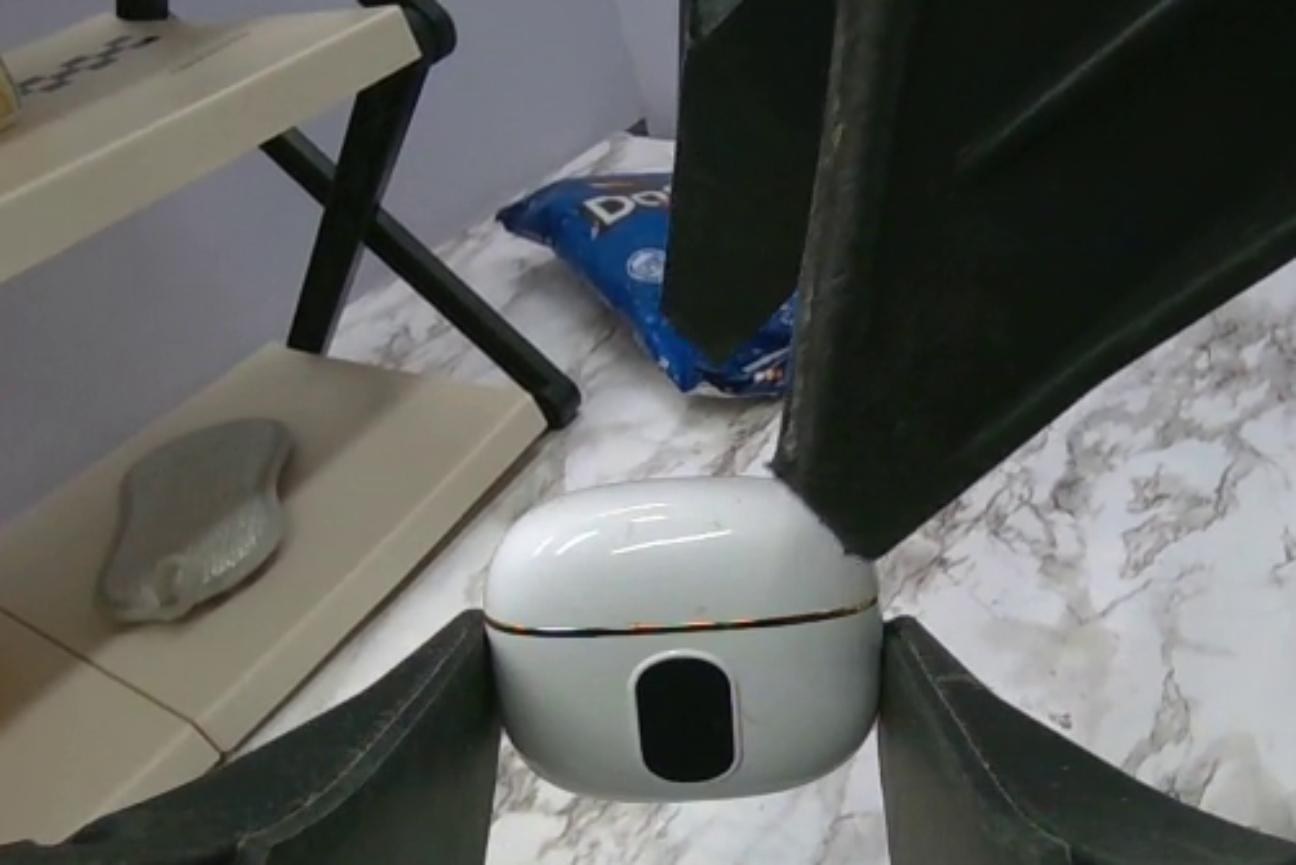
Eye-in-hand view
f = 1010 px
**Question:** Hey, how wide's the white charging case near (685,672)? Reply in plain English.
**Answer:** The true width of the white charging case near (685,672) is 5.1 cm.

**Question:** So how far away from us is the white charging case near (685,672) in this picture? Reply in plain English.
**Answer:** From the viewpoint of this photo, the white charging case near (685,672) is 12.9 cm away.

